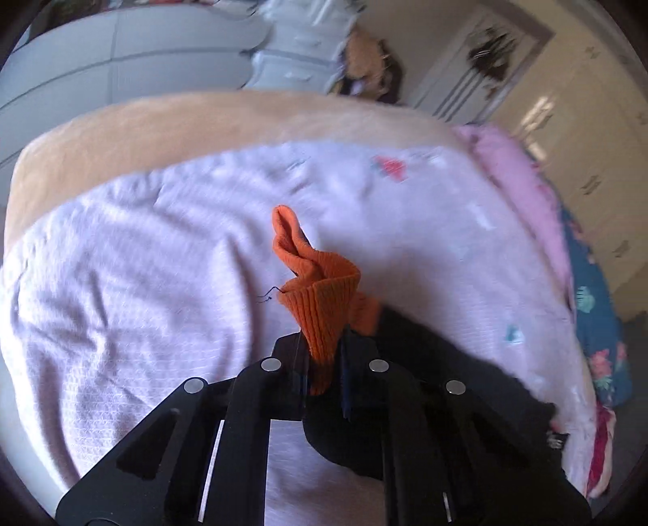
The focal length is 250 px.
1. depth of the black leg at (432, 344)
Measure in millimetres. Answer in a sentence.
The black leg at (432, 344) is at a depth of 195 millimetres.
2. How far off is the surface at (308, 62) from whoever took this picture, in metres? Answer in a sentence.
Relative to the camera, the surface at (308, 62) sits at a depth of 0.964 metres.
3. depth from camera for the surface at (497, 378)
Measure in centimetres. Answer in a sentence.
Measured from the camera, the surface at (497, 378) is 19.7 centimetres away.
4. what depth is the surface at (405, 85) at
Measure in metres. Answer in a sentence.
The z-distance from the camera to the surface at (405, 85) is 2.340 metres.
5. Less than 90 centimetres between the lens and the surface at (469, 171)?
Yes.
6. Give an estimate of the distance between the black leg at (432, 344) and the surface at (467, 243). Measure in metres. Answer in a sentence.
The black leg at (432, 344) and the surface at (467, 243) are 0.206 metres apart.
